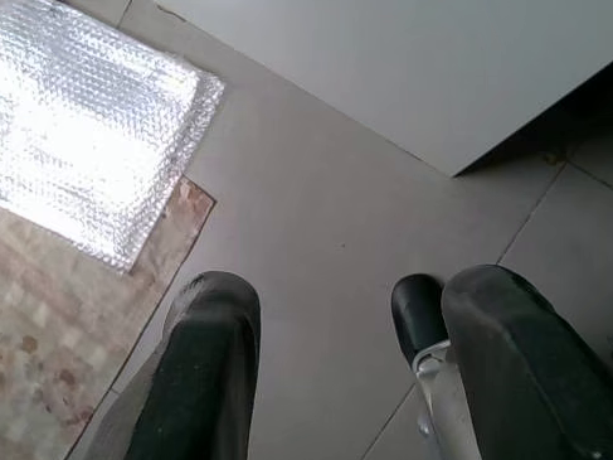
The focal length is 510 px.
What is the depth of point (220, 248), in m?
0.693
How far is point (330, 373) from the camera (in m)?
0.691
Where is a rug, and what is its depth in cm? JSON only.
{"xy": [0, 349], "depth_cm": 75.7}
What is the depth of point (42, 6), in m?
0.686
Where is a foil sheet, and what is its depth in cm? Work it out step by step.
Location: (77, 121)
Opposite edges: (27, 218), (119, 33)
Size in pixels = √((119 − 27)² + (218 − 33)²) = 207 px
Actual size ≈ 28.6 cm
Distance = focal length × actual size ÷ size in pixels = 510 × 28.6 ÷ 207 = 70.5 cm
